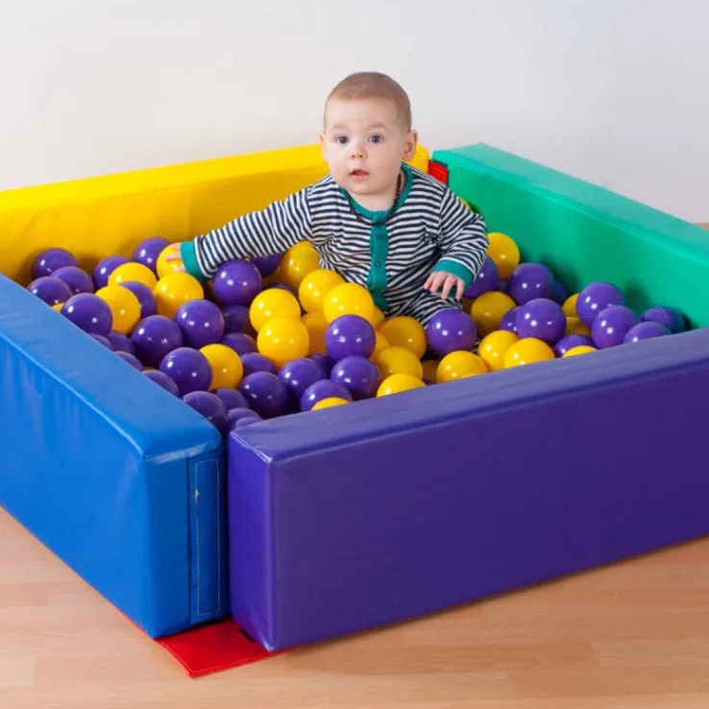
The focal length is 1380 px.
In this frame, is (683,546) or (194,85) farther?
(194,85)

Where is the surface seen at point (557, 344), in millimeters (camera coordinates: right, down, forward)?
(349, -17, 2372)

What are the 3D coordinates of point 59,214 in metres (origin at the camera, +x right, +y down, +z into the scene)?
(-0.55, -0.26, 2.55)

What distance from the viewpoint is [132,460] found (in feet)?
5.54

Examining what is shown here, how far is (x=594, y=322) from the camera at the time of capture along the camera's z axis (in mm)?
2355

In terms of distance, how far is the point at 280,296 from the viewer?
2406mm

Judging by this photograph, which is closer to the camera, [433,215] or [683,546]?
[683,546]

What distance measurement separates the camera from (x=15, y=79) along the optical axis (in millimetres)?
3180

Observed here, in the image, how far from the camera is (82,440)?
70.6 inches

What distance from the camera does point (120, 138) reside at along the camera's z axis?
10.9 feet

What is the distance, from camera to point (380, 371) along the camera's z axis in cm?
229

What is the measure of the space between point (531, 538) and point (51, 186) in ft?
3.97

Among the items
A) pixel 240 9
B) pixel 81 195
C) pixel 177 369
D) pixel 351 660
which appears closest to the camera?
pixel 351 660

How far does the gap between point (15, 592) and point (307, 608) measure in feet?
1.44

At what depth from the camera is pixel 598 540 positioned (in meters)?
1.95

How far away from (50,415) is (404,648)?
0.57 meters

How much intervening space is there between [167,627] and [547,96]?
6.90 feet

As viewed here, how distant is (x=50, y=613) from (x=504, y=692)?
62 cm

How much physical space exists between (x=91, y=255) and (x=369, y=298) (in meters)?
0.59

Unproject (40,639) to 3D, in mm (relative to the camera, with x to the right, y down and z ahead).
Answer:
(-413, 374, 1805)

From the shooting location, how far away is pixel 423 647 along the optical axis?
5.89 ft

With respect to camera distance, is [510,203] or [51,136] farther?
[51,136]

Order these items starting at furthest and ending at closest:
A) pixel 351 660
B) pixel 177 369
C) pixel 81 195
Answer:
1. pixel 81 195
2. pixel 177 369
3. pixel 351 660
